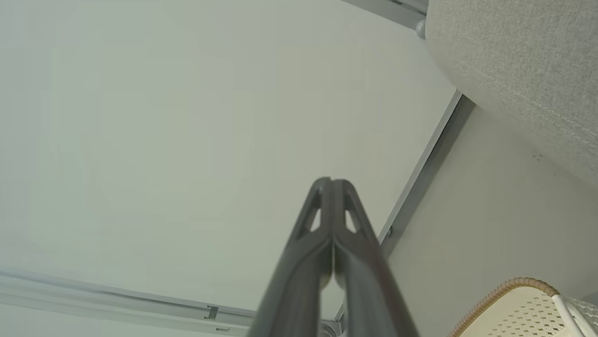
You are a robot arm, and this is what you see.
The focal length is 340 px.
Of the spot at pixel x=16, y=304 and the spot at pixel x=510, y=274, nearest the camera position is the spot at pixel x=510, y=274.
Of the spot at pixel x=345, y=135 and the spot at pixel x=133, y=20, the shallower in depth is the spot at pixel x=133, y=20.
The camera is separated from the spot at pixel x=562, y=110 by 0.215 meters.
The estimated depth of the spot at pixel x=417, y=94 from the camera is 0.786 meters.
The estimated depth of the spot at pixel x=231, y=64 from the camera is 0.745 meters.
